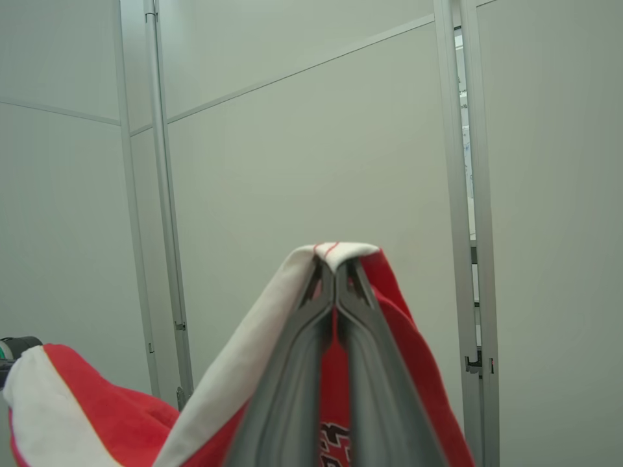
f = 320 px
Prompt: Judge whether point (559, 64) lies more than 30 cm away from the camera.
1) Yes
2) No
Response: 1

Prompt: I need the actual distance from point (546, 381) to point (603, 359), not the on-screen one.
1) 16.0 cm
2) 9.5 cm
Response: 2

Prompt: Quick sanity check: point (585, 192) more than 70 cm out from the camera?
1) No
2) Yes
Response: 1

